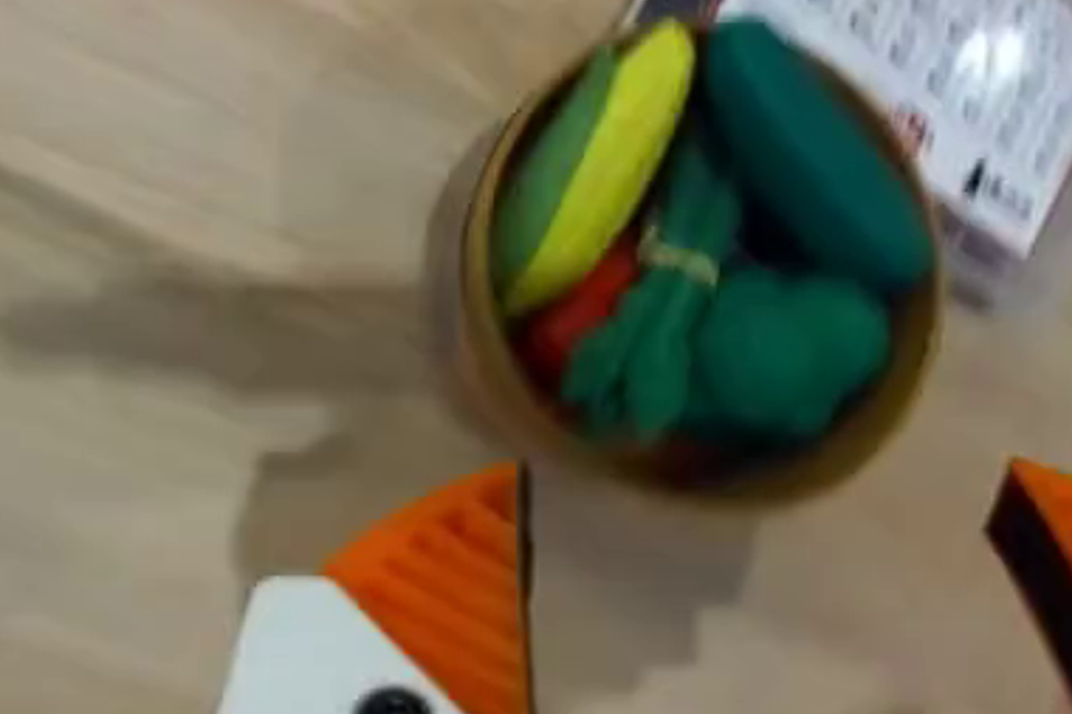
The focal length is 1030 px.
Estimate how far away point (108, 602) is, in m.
0.328
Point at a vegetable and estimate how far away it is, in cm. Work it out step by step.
Position in the image: (813, 150)
Edges: (707, 46), (924, 275)
Size in pixels = sqrt((924 - 707)^2 + (275 - 46)^2) = 315 px
Actual size ≈ 9.0 cm
Depth = focal length * actual size / size in pixels = 1030 * 9.0 / 315 = 29.4 cm
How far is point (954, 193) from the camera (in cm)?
37.7
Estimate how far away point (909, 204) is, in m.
0.293
